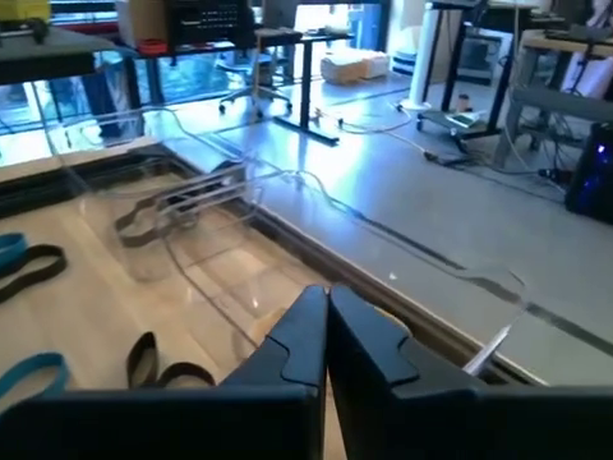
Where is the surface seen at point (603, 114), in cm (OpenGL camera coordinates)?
(176.4, 68.7, -251.9)

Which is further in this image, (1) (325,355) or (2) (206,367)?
(2) (206,367)

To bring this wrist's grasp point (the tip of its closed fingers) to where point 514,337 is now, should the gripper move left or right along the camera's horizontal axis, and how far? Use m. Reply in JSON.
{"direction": "right", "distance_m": 0.775}

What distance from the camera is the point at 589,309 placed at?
5.723 ft

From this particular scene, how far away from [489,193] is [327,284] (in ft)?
8.244

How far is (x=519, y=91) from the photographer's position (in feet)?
9.406

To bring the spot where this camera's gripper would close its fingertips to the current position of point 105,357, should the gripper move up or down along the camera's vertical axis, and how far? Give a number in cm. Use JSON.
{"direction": "down", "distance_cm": 8.8}

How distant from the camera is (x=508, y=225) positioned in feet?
7.596

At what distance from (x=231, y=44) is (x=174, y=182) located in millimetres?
2006

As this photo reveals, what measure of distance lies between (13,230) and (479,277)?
1.819m

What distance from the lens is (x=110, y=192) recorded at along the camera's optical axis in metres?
0.590

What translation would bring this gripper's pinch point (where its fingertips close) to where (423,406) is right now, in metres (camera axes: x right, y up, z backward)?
(0.008, -0.002, 0.061)

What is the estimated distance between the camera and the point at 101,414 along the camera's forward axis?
0.033 meters

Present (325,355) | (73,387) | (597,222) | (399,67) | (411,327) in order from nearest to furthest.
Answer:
(325,355)
(73,387)
(411,327)
(597,222)
(399,67)

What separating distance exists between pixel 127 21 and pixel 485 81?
12.740 ft

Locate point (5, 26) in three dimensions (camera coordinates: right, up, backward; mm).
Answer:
(-637, 431, -842)

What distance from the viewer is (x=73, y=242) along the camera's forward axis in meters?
0.479

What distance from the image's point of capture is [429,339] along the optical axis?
1.182ft

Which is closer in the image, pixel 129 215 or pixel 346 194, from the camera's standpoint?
pixel 129 215

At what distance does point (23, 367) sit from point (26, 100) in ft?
12.087

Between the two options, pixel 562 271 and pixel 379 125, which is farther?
pixel 379 125

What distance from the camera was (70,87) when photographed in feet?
10.195

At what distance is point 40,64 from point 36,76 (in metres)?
0.023

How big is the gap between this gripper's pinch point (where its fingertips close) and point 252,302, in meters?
0.307

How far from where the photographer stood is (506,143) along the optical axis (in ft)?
9.942

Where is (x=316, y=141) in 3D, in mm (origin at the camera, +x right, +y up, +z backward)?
(74, 714, -3349)

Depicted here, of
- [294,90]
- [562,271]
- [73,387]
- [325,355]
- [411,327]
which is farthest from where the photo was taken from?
[294,90]
